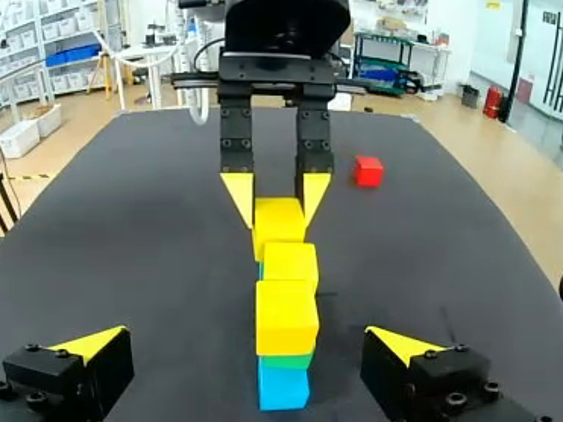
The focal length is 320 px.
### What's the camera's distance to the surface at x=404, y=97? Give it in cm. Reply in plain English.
The surface at x=404, y=97 appears at a camera distance of 375.6 centimetres.

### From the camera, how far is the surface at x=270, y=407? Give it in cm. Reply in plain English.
In camera coordinates, the surface at x=270, y=407 has a depth of 18.2 centimetres.

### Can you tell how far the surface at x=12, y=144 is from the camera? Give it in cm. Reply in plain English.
The range from the camera to the surface at x=12, y=144 is 209.1 centimetres.

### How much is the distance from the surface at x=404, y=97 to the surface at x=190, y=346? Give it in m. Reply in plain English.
distance from the surface at x=404, y=97 to the surface at x=190, y=346 is roughly 4.209 metres

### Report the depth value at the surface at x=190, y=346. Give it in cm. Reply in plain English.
The distance from the camera to the surface at x=190, y=346 is 22.1 centimetres.

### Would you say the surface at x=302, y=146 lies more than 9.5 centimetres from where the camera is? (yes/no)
yes

